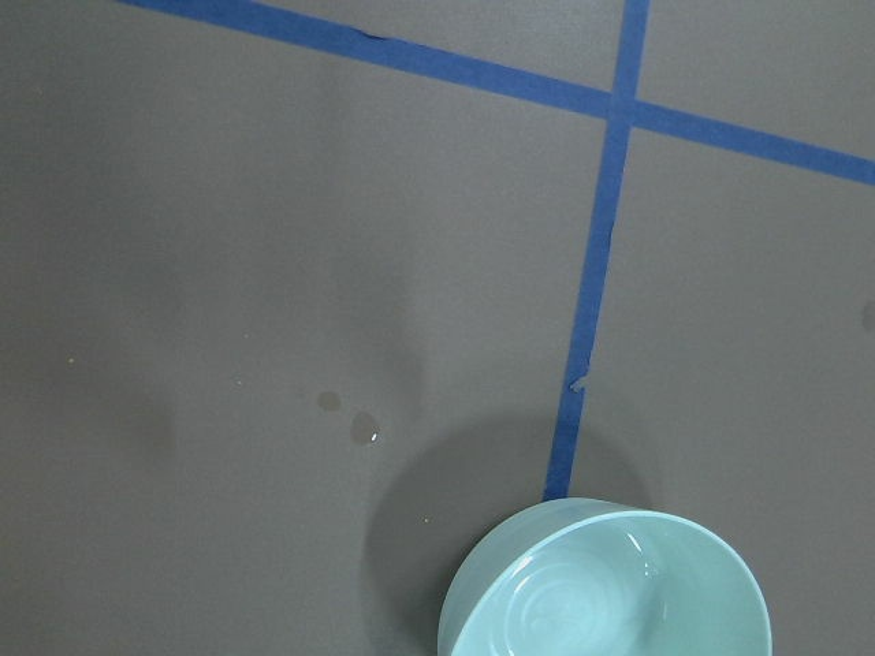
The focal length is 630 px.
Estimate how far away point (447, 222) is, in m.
0.223
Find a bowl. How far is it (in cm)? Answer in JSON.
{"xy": [576, 577], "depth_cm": 24.2}
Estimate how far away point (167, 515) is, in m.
0.211
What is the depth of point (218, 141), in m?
0.203
